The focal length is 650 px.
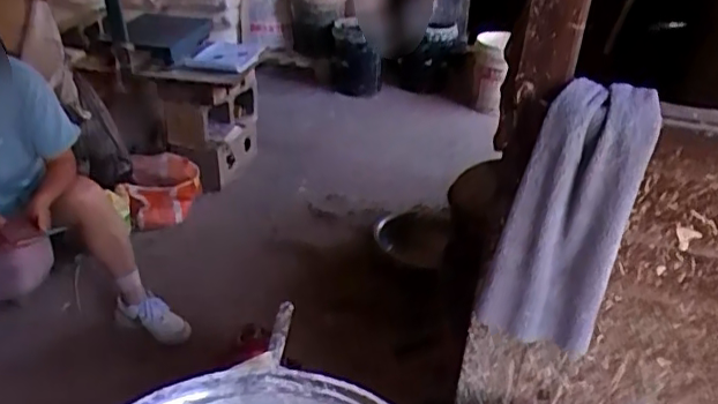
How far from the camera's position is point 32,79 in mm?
2325

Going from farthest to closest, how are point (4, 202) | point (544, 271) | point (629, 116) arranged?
point (4, 202) → point (544, 271) → point (629, 116)

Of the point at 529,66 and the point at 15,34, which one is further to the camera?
the point at 15,34

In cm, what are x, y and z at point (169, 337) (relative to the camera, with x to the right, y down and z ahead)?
(-70.9, 50.6, 243.4)

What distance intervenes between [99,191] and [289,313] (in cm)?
140.2

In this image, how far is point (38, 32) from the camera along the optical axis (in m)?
2.307

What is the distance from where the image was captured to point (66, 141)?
2.475m

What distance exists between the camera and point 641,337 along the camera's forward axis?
114.9 centimetres

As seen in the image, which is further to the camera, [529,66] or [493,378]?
[493,378]

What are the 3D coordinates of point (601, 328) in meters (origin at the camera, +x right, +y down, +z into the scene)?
(0.437, 0.227, 1.171)

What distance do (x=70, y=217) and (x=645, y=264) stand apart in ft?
6.782

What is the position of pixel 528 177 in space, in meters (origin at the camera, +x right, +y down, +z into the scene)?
(0.269, -0.040, 1.038)

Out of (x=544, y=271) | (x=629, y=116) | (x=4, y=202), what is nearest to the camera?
(x=629, y=116)

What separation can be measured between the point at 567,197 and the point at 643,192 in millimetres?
130

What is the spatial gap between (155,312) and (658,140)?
1.946m

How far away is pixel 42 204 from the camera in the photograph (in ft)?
6.726

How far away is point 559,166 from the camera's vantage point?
3.263ft

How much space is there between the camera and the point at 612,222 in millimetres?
995

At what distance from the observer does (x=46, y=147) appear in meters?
2.382

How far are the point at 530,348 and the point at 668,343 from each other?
241mm

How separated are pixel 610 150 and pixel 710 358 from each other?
1.471 ft

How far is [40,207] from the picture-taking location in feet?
6.717
